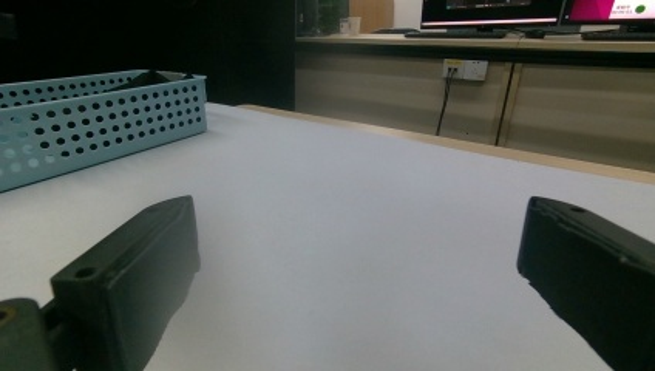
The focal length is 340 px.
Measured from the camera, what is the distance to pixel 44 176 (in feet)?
1.229

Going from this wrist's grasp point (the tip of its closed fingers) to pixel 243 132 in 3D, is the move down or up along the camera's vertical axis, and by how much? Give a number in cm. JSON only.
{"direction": "up", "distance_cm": 8.8}

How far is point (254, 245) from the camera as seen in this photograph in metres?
0.263

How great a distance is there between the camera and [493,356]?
0.171m

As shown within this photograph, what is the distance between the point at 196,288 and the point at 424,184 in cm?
23.3

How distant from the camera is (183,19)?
103.0cm

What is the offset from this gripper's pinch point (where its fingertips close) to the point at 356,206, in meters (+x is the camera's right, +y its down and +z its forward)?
(0.018, 0.013, 0.197)

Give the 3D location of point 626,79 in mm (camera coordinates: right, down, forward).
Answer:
(1016, -358, 1132)

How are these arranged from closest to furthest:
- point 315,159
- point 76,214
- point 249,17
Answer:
point 76,214, point 315,159, point 249,17

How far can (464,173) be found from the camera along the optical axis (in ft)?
1.198

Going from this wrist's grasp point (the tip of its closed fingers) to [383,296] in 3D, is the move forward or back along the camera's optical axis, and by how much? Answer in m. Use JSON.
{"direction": "forward", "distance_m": 0.099}

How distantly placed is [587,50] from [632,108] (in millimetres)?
300

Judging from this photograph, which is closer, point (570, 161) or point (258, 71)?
point (570, 161)

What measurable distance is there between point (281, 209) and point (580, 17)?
5.278ft

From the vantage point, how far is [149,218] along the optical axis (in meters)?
0.074

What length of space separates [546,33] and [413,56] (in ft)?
1.782

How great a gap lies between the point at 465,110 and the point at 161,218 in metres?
1.529

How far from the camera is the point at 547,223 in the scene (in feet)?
0.256

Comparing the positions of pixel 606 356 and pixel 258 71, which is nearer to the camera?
pixel 606 356

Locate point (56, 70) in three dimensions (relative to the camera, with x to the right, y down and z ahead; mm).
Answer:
(-677, -287, 834)

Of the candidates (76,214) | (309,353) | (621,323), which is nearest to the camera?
(621,323)

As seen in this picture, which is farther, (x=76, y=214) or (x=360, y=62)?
(x=360, y=62)

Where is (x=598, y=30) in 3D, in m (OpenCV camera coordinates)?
(1.063, -0.606, 1.304)

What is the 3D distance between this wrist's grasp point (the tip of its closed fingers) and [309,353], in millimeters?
106

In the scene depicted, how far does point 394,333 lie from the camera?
0.611 ft

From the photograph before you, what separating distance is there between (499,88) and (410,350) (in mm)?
1407

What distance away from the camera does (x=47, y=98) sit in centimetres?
50.8
